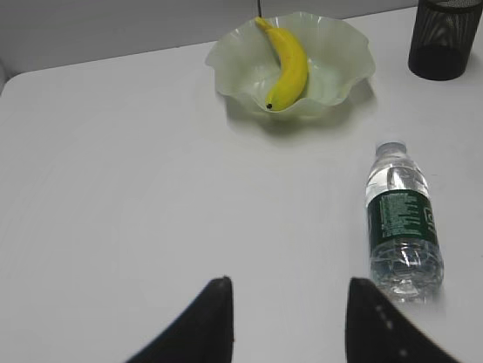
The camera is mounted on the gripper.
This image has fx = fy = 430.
In normalised coordinates running from -1 at the left edge to +1 at the right edge, is the bottle located at (405, 256)'s horizontal coordinate positive or negative?
positive
Swinging the camera left or right: which one points it more at the bottle located at (405, 256)?
right
